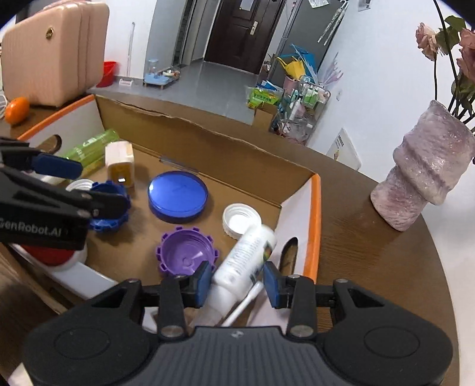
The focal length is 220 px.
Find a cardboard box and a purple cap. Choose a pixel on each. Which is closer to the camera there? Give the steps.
Cardboard box: at (264, 114), depth ≈ 179.0 cm
Purple cap: at (182, 251), depth ≈ 18.7 cm
Compare the depths: 18.7 < 179.0
Answer: purple cap
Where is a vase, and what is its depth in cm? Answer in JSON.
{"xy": [404, 196], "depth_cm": 30.4}
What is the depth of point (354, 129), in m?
1.020
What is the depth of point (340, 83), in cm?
135.6
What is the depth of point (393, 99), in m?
0.697
